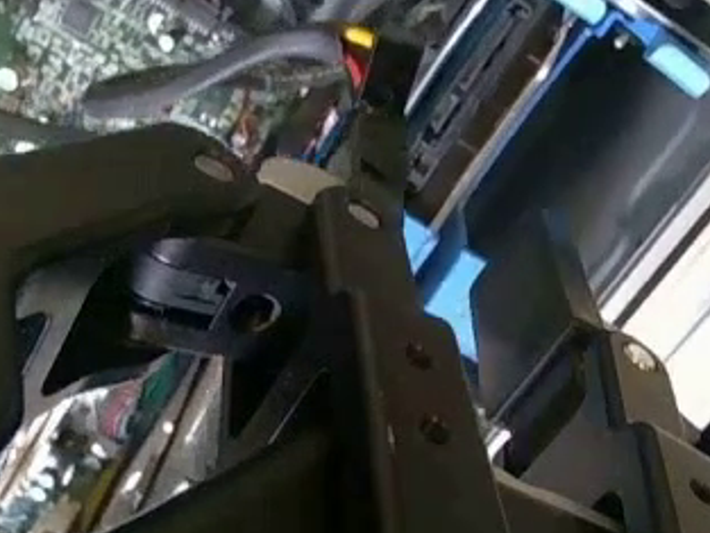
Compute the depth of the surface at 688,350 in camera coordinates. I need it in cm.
41.3 cm.
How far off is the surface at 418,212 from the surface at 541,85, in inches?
1.8 in.
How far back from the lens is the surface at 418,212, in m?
0.234 m.
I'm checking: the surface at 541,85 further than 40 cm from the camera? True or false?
False.
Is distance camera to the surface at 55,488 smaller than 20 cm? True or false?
False.
